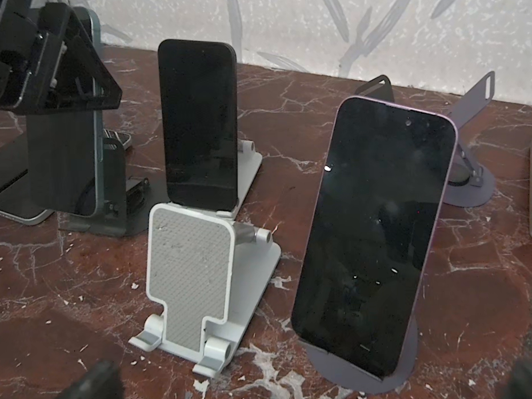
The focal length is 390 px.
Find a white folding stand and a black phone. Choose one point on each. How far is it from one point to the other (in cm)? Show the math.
White folding stand: at (211, 255), depth ≈ 25.0 cm
Black phone: at (390, 152), depth ≈ 22.0 cm
Offset across the image ≈ 12.6 cm
Depth offset = 25.0 - 22.0 = 3.0 cm
Straight-line distance = √(offset across the image² + depth offset²) = √(12.6² + 3.0²) = 13.0 cm
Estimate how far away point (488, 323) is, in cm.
29.4
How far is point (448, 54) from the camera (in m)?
0.59
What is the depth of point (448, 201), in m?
0.40
